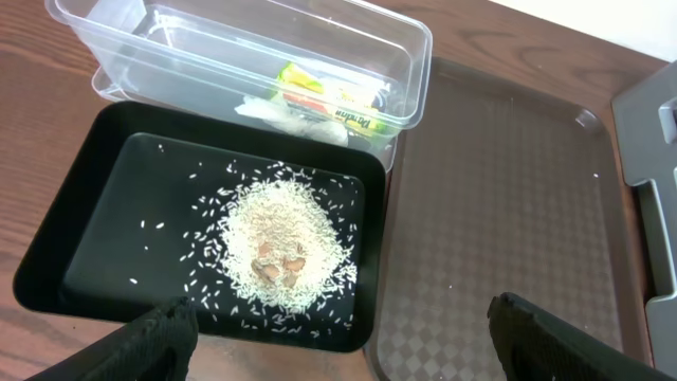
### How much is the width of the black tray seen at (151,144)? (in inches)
~6.4 inches

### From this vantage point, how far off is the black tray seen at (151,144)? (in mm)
~343 millimetres

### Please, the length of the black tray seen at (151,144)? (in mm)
~271 millimetres

